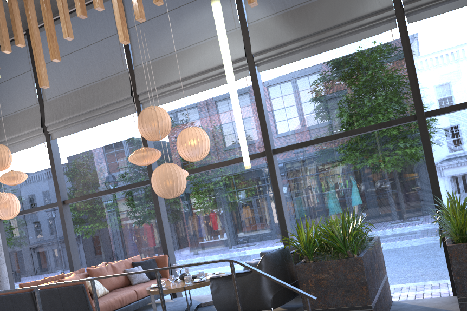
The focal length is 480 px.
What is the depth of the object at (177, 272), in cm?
680.4
